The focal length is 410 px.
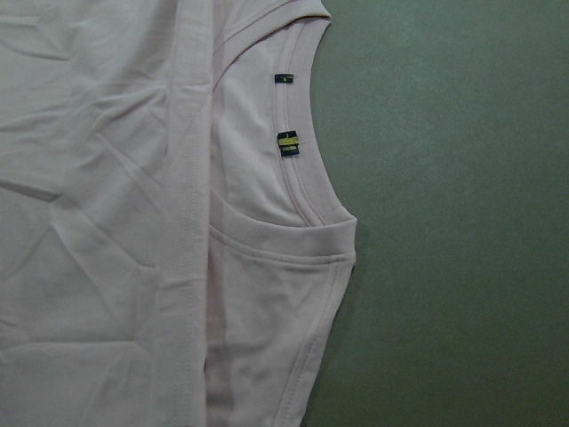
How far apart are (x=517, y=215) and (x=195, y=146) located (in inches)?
7.49

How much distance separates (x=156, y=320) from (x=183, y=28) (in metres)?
0.201

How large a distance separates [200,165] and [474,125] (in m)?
0.166

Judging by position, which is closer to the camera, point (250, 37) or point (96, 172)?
point (96, 172)

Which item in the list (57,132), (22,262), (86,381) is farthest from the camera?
(57,132)

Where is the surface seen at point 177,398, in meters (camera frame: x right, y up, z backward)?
(-0.054, -0.093, -0.204)

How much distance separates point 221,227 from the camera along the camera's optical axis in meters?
0.236

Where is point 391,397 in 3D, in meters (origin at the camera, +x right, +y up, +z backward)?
(0.050, -0.088, -0.194)

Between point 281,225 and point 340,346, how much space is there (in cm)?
7.1

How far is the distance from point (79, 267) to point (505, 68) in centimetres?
28.4

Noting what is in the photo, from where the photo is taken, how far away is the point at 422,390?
0.194 meters

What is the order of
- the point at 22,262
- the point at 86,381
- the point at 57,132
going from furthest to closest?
the point at 57,132, the point at 22,262, the point at 86,381

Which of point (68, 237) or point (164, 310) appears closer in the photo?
point (164, 310)

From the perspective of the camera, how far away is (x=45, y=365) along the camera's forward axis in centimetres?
21.7

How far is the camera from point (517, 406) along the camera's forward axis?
0.615 feet

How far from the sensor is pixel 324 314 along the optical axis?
0.209 meters

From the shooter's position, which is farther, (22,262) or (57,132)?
(57,132)

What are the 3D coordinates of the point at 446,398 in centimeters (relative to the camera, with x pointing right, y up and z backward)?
(7.5, -8.7, -19.2)

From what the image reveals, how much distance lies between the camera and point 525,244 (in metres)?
0.215

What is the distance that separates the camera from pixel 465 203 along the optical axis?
0.745 ft

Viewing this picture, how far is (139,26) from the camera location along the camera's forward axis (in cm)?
30.2

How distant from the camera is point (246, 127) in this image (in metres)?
0.259

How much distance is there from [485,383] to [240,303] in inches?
4.91
